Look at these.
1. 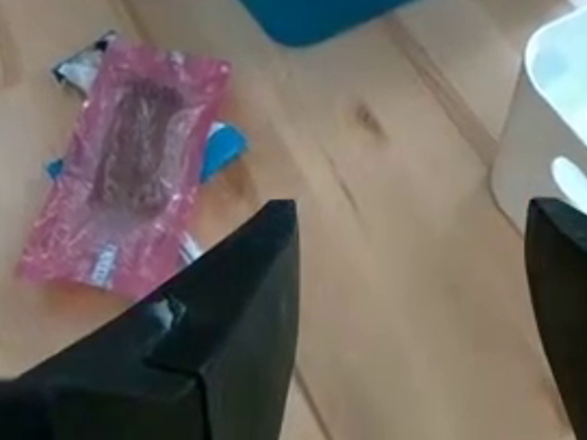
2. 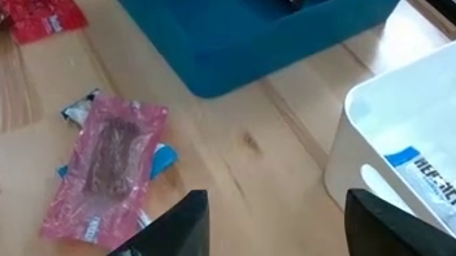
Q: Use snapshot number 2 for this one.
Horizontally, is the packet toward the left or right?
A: Left.
